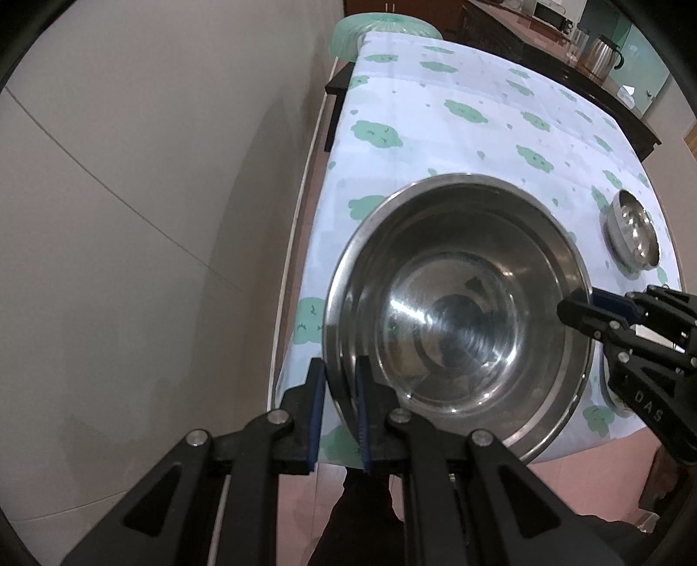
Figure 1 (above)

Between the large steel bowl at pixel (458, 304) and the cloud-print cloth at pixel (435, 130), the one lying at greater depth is the cloud-print cloth.
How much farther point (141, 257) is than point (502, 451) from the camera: 22.9 centimeters.
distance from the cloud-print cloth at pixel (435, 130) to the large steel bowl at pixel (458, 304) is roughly 25.4 centimeters
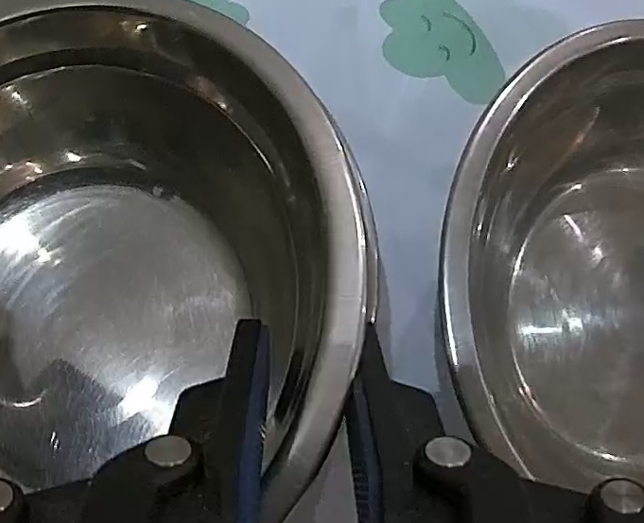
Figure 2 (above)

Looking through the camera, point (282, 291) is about 15.2 centimeters away.
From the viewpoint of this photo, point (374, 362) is 10.5 centimeters away.
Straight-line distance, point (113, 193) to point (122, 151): 1.4 centimeters.
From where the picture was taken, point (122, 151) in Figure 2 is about 17.8 centimeters away.
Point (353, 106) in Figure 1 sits 30.2 centimeters from the camera.
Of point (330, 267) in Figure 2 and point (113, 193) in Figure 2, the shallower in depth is point (330, 267) in Figure 2.
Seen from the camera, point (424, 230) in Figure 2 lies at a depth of 20.9 centimeters.
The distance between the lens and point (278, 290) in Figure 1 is 88.5 centimeters.
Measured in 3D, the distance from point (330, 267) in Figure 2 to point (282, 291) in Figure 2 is 3.9 centimeters.
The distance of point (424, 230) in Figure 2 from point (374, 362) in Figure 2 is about 11.2 centimeters.
